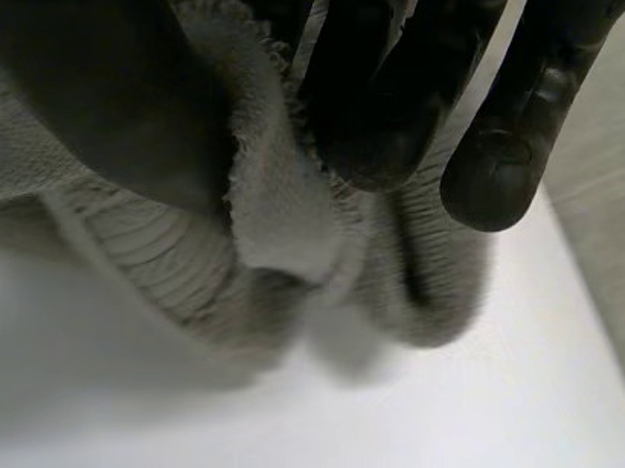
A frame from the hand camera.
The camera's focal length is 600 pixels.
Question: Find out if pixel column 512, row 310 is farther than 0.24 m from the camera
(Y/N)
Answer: Y

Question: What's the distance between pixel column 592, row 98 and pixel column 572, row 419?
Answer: approx. 0.344 m

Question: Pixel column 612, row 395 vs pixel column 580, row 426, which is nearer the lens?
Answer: pixel column 580, row 426

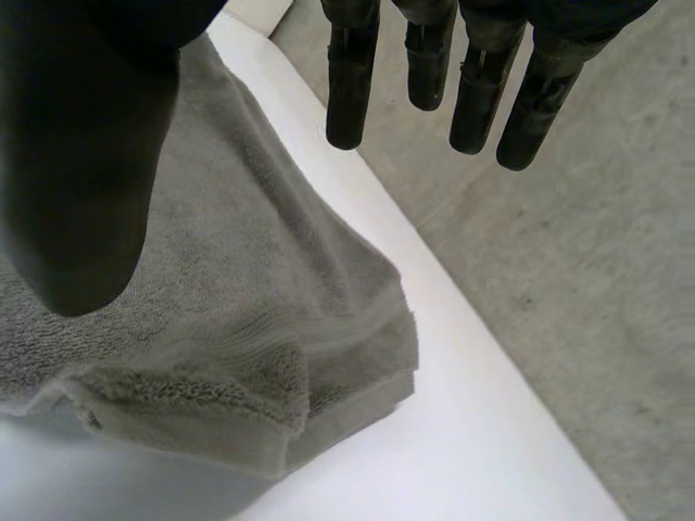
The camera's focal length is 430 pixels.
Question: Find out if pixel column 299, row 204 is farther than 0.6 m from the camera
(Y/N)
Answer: N

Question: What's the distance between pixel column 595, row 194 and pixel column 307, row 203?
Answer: approx. 0.427 m

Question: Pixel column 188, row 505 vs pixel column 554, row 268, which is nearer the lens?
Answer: pixel column 188, row 505

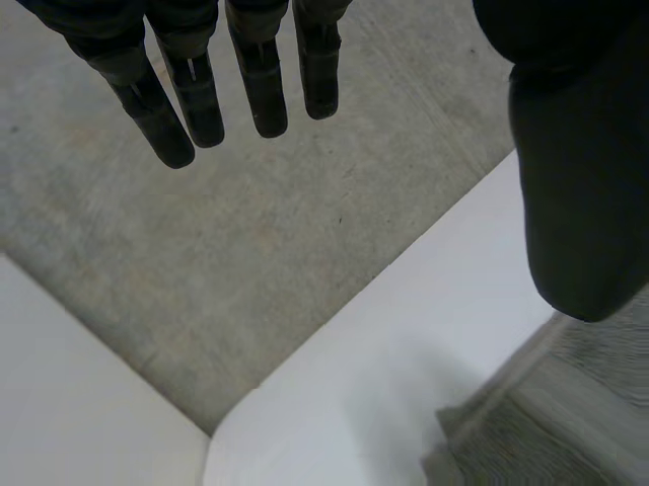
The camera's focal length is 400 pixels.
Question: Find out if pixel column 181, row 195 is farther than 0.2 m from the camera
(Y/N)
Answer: Y

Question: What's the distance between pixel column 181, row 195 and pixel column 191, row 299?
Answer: approx. 0.144 m

